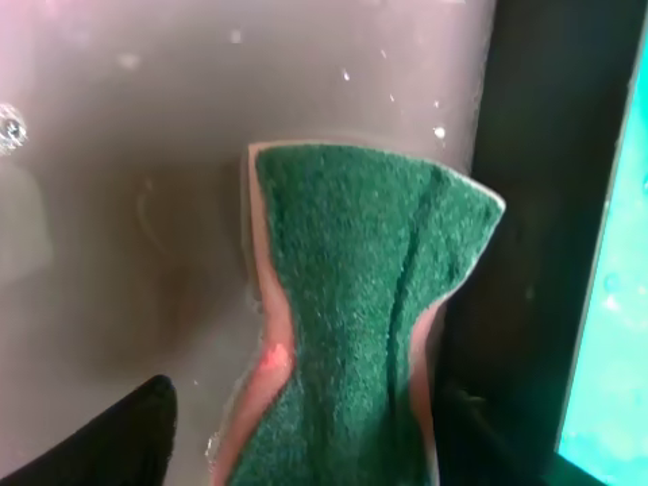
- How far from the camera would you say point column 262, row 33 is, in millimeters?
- 100 millimeters
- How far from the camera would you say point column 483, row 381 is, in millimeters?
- 96 millimeters
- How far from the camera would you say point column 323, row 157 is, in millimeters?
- 74 millimeters
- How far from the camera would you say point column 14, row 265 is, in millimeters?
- 101 millimeters
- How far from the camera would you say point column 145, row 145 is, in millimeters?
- 101 millimeters
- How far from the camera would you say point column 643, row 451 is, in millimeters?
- 123 millimeters
